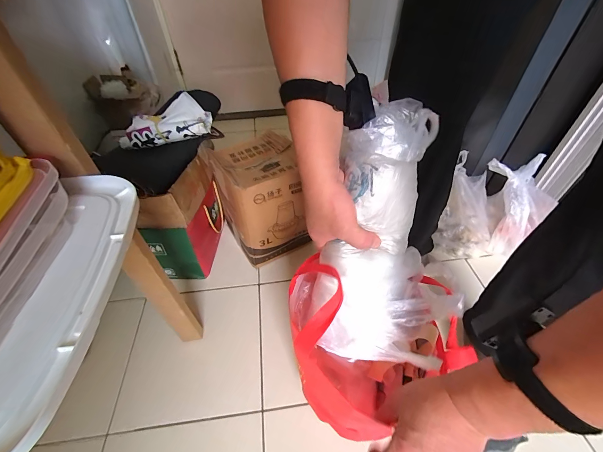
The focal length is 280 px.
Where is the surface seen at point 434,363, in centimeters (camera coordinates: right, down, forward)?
(16.6, 17.2, 34.8)

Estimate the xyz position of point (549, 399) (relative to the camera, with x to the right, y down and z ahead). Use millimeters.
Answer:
(197, 138, 222)

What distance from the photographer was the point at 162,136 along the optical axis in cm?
64.5

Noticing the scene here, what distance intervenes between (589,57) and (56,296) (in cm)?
111.7

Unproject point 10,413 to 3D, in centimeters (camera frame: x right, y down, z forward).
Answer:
(-17.4, 11.3, 16.7)

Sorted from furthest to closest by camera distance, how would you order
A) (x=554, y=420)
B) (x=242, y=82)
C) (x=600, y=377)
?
(x=242, y=82), (x=554, y=420), (x=600, y=377)

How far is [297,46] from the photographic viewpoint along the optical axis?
300mm

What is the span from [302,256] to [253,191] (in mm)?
317

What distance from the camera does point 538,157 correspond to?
2.244 feet

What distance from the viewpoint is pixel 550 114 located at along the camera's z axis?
2.619 feet

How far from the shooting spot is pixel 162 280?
0.49 m

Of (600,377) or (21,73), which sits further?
(21,73)

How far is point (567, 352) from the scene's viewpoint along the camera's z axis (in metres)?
0.21

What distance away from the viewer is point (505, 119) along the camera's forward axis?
0.75m

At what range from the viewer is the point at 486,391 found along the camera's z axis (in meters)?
0.27

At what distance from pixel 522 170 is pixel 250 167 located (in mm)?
690

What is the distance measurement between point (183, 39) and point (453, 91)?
142.0 centimetres

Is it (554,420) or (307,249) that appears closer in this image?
(554,420)

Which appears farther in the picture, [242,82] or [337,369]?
[242,82]

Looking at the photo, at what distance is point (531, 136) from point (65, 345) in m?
1.14

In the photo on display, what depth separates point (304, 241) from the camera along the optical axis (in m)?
0.84

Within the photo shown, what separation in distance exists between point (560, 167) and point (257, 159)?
2.789 feet

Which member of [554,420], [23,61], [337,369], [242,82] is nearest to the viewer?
[554,420]
